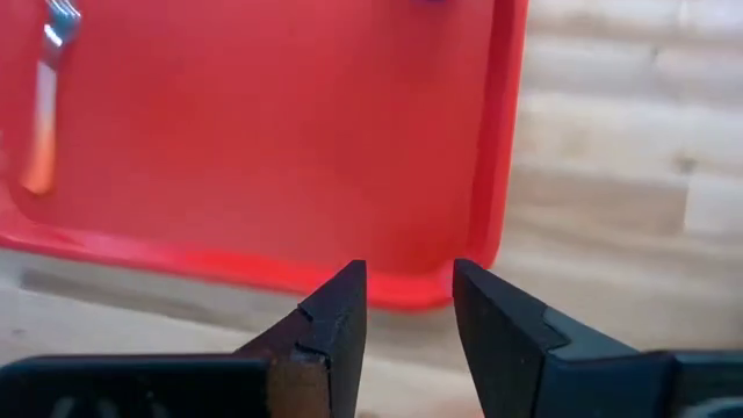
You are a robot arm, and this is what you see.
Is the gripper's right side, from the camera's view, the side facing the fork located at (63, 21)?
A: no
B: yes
A
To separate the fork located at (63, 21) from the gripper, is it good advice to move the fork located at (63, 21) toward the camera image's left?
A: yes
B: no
A
